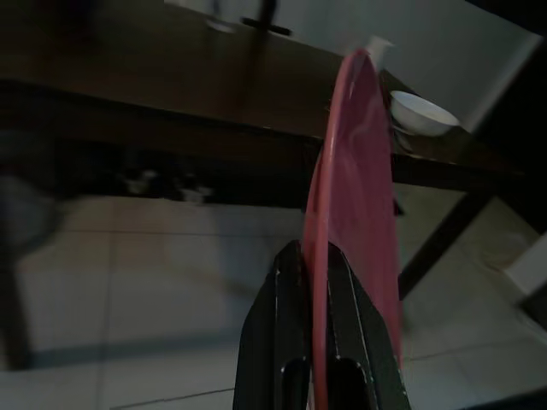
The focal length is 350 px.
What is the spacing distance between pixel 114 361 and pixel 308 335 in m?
0.959

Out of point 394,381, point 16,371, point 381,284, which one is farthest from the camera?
point 16,371

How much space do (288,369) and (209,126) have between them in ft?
1.337

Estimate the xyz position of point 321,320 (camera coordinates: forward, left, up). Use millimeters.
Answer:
(72, -10, -24)

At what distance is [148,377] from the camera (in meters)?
0.857

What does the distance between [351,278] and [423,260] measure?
1087 mm

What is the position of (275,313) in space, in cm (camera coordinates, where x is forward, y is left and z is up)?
(7.4, 0.0, -2.3)

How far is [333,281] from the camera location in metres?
0.081

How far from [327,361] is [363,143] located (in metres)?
0.123

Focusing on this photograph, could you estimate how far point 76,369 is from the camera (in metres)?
0.826

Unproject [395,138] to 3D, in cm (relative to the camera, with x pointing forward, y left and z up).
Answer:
(66.9, -23.4, 12.9)

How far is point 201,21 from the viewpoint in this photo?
2.831ft

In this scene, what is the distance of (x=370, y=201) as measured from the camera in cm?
18.6

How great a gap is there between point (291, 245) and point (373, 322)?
0.099ft

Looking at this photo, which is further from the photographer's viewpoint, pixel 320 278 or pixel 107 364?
pixel 107 364

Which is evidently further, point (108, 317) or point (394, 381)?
point (108, 317)

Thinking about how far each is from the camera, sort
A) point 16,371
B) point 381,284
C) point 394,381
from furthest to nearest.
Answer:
1. point 16,371
2. point 381,284
3. point 394,381

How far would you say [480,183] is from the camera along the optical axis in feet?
2.531

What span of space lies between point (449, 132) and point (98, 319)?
3.337 feet

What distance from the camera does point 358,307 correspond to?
0.250 feet

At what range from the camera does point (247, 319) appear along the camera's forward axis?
0.078 metres

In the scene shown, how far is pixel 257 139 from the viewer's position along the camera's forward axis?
1.537 feet

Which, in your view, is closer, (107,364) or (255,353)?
(255,353)
